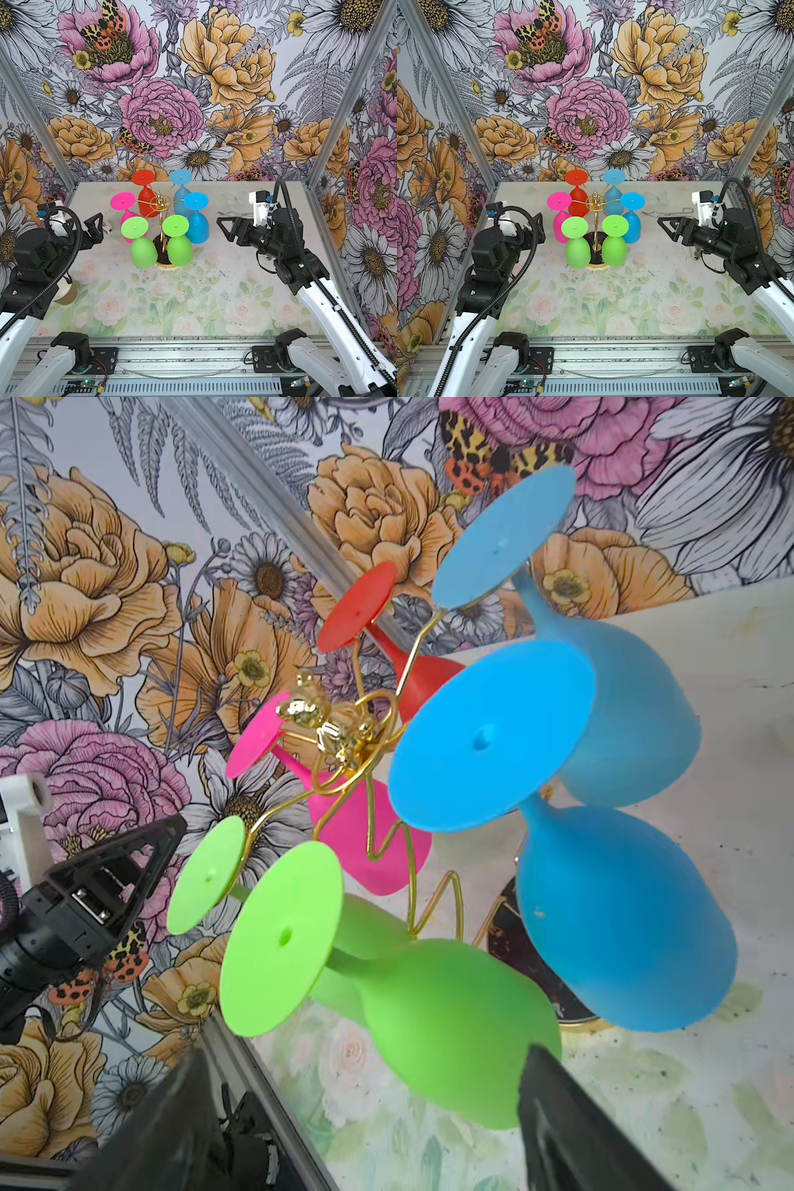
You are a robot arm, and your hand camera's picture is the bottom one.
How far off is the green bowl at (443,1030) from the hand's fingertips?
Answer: It's 4.9 inches.
